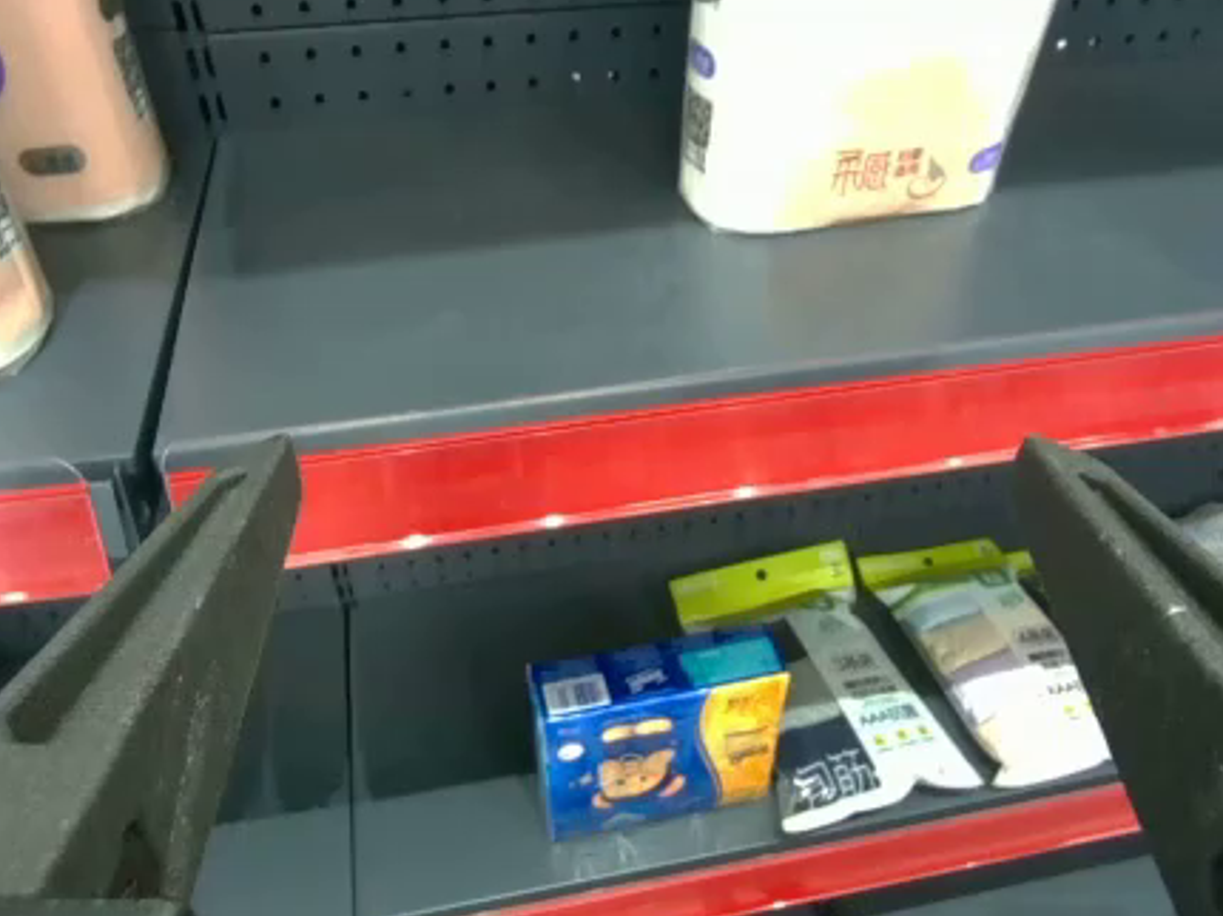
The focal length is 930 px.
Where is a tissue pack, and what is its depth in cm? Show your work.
Pixel: (848, 106)
Edges: (684, 106), (1019, 106)
Size in the image = 1019 − 684 = 335 px
Real size ≈ 15.9 cm
Depth = focal length × real size / size in the image = 930 × 15.9 / 335 = 44.1 cm
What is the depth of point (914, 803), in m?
0.655
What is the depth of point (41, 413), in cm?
35.0
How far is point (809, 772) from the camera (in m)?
0.656
